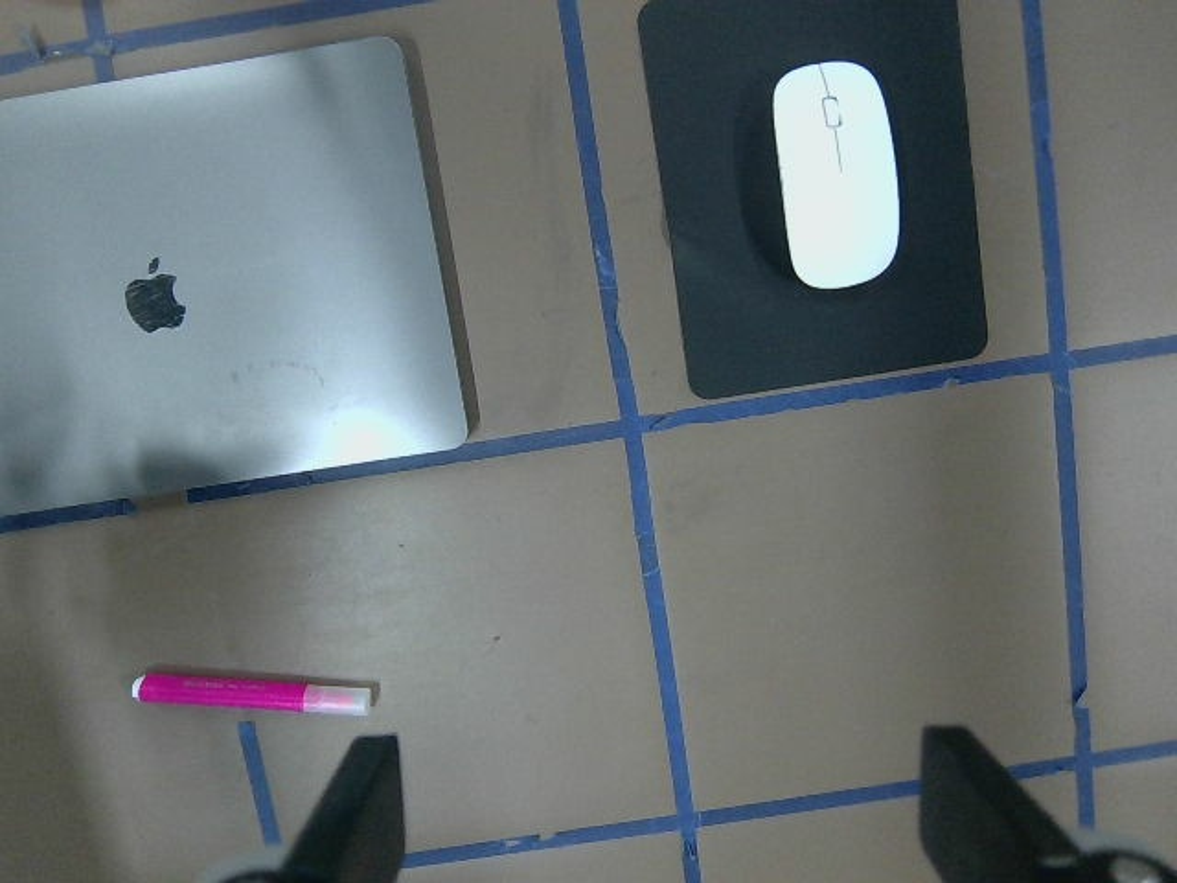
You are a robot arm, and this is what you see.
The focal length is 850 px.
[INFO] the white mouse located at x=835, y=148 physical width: 58 millimeters
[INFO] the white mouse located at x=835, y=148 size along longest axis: 112 millimeters
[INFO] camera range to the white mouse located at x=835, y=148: 423 millimeters
